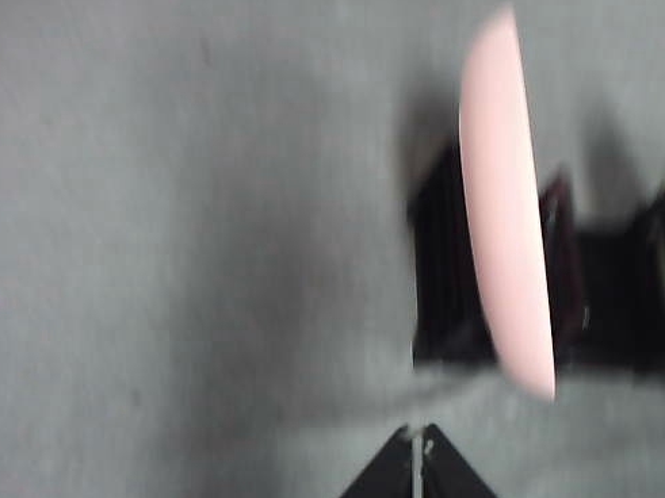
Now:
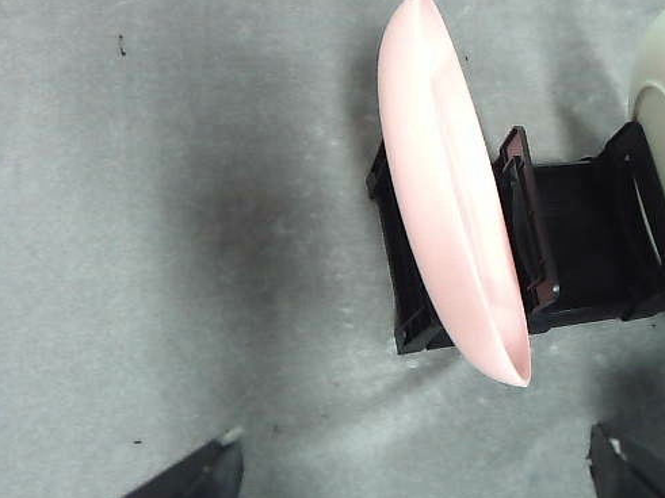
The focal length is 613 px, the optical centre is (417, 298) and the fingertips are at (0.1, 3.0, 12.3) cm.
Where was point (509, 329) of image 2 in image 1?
[547, 339]
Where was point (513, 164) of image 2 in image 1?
[554, 207]
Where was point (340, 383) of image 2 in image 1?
[352, 381]
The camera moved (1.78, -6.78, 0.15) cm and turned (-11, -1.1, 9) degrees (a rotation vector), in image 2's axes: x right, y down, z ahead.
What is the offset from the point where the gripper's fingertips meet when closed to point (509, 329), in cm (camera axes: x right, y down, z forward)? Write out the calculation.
In image 1: (547, 339)
Lens distortion: small
Corrected for the turn = (547, 339) rotated by (11, 1.1, -9) degrees = (556, 199)
Shift in y = 199 - 329 = -130 px
Pixels from centre = 199 - 298 = -99 px
Depth = (focal length * move down - pixels from centre * move ahead) / shift = (613 * (-6.78) - (-99) * 0.15) / (-130) = (-4156.14 - (-14.85)) / (-130) = -4141.29 / (-130) = 31.9 cm
Right of the camera = (x - centre x) * depth / focal length = (509 - 417) * 31.9 / 613 = 4.8 cm
Down from the camera = (y - centre y) * depth / focal length = (329 - 298) * 31.9 / 613 = 1.6 cm
Offset = (right, down, depth) - fingertips = (4.8, 1.6, 31.9) - (0.1, 3.0, 12.3) = (4.7, -1.4, 19.6) cm
Between the fingers? no
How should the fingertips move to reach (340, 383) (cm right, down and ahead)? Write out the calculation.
In image 1: (352, 381)
Lens distortion: small
Corrected for the turn = (352, 381) rotated by (11, 1.1, -9) degrees = (369, 271)
Shift in y = 271 - 383 = -112 px
Pixels from centre = 271 - 298 = -27 px
Depth = (focal length * move down - pixels from centre * move ahead) / shift = (613 * (-6.78) - (-27) * 0.15) / (-112) = (-4156.14 - (-4.05)) / (-112) = -4152.09 / (-112) = 37.1 cm
Right of the camera = (x - centre x) * depth / focal length = (340 - 417) * 37.1 / 613 = -4.7 cm
Down from the camera = (y - centre y) * depth / focal length = (383 - 298) * 37.1 / 613 = 5.1 cm
Offset = (right, down, depth) - fingertips = (-4.7, 5.1, 37.1) - (0.1, 3.0, 12.3) = (-4.8, 2.1, 24.8) cm
Between the fingers? no
